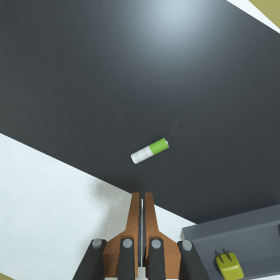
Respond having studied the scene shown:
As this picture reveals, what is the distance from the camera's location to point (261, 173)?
0.726ft

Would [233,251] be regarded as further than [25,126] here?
Yes

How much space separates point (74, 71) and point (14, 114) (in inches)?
4.06

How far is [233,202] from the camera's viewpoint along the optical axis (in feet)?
0.784

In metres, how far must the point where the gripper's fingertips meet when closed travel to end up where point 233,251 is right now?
0.248

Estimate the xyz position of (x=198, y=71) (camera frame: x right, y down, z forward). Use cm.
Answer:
(6.7, -7.9, 18.6)

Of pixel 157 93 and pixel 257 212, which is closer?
pixel 157 93

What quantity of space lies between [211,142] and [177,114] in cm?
5.9

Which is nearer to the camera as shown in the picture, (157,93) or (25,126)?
(157,93)

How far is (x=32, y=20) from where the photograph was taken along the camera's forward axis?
180 millimetres

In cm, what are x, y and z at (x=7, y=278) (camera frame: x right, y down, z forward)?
(-140.8, 147.2, 171.8)

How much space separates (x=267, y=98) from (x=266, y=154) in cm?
7.3

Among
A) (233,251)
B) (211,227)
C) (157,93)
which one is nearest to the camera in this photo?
(157,93)

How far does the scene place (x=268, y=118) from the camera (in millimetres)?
198

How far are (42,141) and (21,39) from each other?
124mm

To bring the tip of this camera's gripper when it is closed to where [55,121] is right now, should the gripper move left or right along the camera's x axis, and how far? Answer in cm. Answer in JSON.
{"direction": "left", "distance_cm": 11.5}

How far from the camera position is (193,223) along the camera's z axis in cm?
25.7

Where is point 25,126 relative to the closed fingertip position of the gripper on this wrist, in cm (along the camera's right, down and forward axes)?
(-15.8, -6.6, 9.6)

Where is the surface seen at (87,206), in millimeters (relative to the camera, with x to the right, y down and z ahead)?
(-85, 107, 260)

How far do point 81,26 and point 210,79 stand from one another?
157 mm

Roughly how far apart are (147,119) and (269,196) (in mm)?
207

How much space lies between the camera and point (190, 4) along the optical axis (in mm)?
167

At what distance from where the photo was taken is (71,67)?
0.634ft

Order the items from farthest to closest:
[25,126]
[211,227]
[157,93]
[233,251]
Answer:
[233,251]
[211,227]
[25,126]
[157,93]

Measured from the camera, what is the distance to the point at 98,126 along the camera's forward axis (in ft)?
0.705

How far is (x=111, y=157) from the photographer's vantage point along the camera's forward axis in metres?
0.228

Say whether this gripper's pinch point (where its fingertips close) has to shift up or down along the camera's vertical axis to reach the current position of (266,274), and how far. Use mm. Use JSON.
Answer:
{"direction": "down", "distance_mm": 159}
